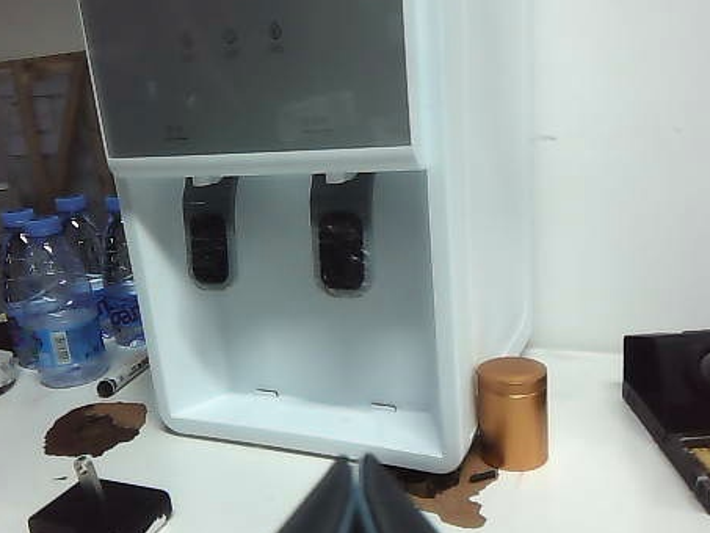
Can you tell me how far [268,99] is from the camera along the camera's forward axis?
42.9cm

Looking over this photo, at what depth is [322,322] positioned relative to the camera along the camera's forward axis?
534 mm

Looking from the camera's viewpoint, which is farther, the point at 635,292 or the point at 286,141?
the point at 635,292

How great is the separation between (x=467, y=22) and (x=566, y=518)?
0.303m

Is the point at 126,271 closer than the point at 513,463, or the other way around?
the point at 513,463

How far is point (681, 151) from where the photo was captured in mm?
587

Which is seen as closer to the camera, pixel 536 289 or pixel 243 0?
pixel 243 0

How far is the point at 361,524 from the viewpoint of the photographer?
82 mm

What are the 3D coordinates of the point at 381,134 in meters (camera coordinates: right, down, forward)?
(0.015, -0.075, 0.409)

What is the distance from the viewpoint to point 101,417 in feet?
2.017

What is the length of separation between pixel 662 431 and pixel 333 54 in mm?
331

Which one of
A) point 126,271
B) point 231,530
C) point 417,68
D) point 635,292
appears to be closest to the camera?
point 417,68

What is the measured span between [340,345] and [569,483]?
185mm

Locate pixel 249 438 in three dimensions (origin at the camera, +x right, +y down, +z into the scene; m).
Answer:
(-0.080, 0.130, 0.536)

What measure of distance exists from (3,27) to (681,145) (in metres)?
2.284

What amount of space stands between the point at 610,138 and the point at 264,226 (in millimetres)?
303

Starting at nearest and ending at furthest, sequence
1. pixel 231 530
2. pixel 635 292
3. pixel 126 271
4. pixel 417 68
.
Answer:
pixel 417 68
pixel 231 530
pixel 635 292
pixel 126 271

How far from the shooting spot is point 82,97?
192.0 cm

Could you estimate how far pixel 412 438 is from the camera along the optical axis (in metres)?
0.492

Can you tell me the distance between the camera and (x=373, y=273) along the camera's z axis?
0.465 m

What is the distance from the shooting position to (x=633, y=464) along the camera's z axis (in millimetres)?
476

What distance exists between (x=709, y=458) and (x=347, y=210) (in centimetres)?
27.8

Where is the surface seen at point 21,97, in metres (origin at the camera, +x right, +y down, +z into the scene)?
(-0.927, -0.467, 1.988)
